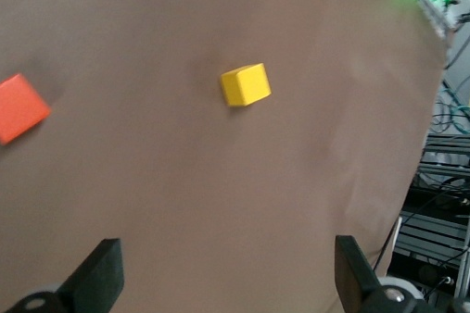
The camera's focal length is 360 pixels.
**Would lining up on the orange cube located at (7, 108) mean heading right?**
no

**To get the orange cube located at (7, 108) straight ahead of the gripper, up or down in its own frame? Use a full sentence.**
In the gripper's own frame, the vertical direction toward the orange cube located at (7, 108) is up.

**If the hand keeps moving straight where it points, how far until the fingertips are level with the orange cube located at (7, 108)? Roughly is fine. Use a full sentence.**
The forward distance from the fingertips along the gripper's pointing direction to the orange cube located at (7, 108) is 0.19 m.

